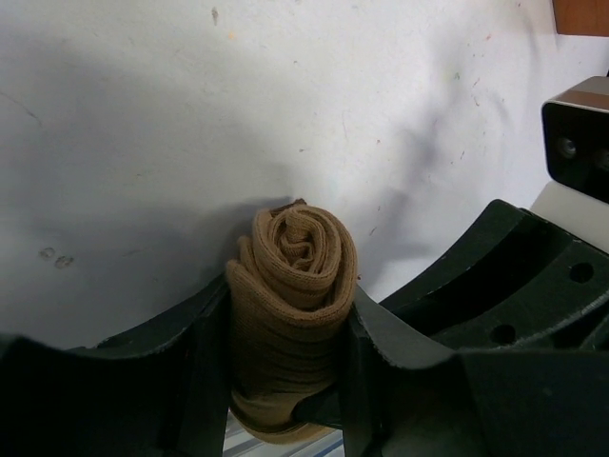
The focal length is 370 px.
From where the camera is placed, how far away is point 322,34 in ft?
0.462

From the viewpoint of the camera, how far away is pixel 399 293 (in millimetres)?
164

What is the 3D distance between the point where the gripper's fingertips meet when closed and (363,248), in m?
0.088

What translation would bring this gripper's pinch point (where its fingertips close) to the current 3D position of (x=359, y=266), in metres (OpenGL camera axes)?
(0.040, -0.004, -0.080)

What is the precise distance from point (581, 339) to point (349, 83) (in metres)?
0.131

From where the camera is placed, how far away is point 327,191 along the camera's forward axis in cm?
18.0

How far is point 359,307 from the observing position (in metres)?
0.104

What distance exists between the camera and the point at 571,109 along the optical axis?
0.482 feet

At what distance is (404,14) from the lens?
0.558ft

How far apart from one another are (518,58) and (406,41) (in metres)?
0.160

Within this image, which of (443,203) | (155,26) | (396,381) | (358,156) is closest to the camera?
(396,381)

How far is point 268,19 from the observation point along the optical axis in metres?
0.122

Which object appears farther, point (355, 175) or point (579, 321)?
point (355, 175)

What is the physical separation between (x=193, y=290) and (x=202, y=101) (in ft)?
0.232

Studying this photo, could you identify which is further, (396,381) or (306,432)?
(306,432)

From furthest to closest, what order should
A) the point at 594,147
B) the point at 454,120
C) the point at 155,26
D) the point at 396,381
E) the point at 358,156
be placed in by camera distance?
the point at 454,120
the point at 358,156
the point at 594,147
the point at 155,26
the point at 396,381

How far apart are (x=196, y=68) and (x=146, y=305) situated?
0.082 metres

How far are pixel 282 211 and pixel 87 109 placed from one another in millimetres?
63

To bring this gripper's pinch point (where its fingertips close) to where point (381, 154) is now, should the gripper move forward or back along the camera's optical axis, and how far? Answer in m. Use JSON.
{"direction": "forward", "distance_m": 0.051}

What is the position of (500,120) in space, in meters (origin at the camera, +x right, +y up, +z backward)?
(0.164, 0.091, -0.305)

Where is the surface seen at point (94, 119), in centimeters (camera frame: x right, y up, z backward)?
(-5.5, 3.0, -9.8)

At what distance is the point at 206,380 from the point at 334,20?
0.133 meters

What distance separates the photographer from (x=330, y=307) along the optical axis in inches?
4.10

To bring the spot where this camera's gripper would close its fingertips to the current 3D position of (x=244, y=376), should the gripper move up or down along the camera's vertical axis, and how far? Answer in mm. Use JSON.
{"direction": "down", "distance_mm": 28}

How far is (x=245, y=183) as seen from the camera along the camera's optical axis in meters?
0.142

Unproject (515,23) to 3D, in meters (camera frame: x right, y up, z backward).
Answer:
(0.147, 0.143, -0.254)
